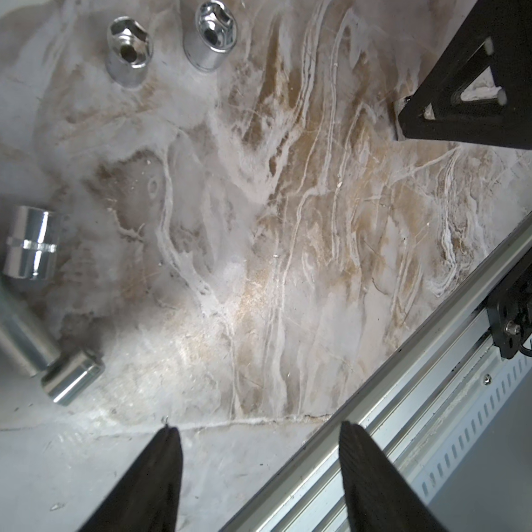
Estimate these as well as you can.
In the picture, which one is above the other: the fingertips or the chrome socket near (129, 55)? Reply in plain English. In the picture, the chrome socket near (129, 55) is above the fingertips.
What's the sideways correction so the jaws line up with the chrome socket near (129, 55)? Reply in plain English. Approximately 5.4 centimeters to the left.
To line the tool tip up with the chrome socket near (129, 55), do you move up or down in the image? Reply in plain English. That's a move up.
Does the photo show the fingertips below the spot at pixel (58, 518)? No.
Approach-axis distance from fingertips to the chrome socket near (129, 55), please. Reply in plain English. 8.7 centimeters.
